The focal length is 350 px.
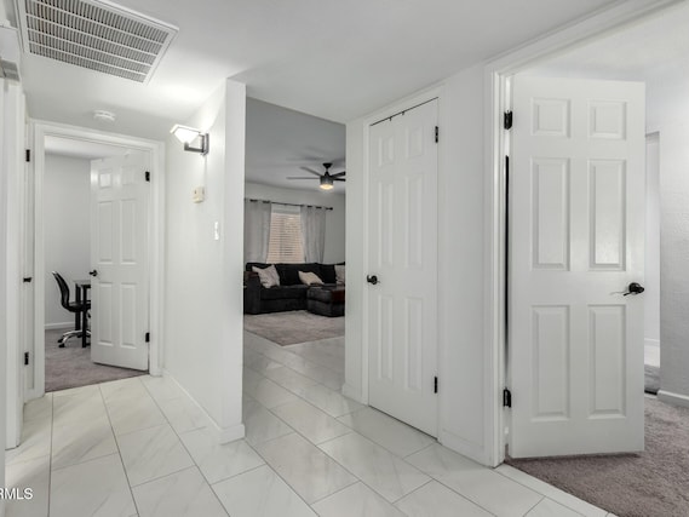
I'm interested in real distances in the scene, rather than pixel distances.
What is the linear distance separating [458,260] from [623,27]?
1.28 m

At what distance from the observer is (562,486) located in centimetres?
178

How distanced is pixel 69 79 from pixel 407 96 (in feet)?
7.14

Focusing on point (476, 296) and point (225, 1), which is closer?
point (225, 1)

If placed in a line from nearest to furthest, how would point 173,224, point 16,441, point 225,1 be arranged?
point 225,1
point 16,441
point 173,224

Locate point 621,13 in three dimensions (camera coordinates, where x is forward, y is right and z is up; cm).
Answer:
(150, 116, 103)

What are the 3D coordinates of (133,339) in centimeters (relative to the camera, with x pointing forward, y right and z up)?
(334, -205, -79)

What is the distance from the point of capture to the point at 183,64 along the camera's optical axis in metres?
2.01

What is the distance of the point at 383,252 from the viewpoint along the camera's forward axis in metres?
2.64

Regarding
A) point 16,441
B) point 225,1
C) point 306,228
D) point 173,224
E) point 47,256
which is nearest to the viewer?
point 225,1

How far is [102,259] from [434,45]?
3.53 meters

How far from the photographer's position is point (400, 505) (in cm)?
161

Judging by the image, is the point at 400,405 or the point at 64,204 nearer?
the point at 400,405

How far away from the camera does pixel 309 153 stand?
199 inches

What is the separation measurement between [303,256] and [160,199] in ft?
15.5

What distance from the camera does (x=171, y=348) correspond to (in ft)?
10.3

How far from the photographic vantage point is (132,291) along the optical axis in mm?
3344

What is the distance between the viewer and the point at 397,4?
1517 mm

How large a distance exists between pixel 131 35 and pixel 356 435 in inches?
102

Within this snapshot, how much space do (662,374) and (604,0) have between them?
283 cm

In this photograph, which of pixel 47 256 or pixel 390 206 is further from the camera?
pixel 47 256

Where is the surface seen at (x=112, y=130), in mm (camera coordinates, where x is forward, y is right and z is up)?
(3009, -2048, 1129)

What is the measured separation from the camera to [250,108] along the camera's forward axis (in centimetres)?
349
